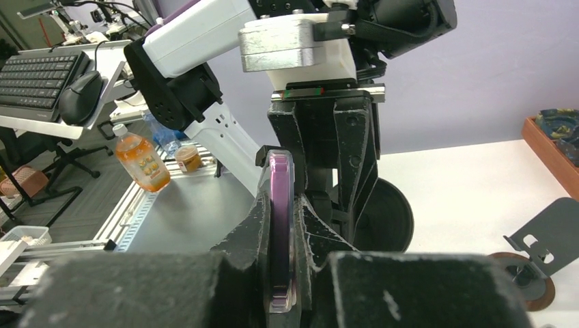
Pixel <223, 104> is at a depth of 450 mm.
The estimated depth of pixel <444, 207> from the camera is 585 mm.
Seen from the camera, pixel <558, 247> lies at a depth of 386 mm.
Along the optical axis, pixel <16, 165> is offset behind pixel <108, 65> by 1748 mm.
